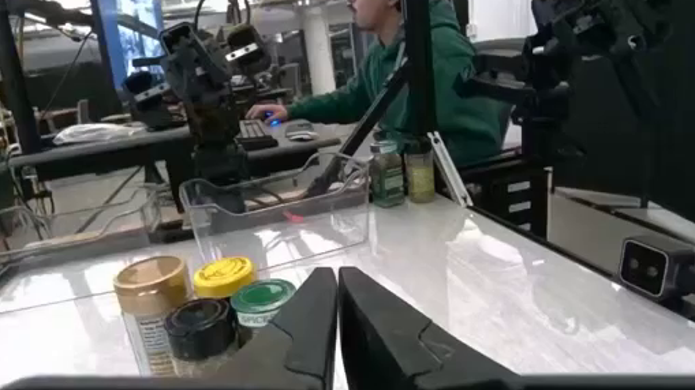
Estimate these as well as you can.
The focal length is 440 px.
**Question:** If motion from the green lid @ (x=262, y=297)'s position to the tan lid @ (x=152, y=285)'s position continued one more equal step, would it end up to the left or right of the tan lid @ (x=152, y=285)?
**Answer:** Left

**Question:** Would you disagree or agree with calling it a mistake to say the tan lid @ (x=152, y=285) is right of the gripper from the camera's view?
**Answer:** Agree

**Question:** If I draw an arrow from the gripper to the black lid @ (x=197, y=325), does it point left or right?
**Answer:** Left

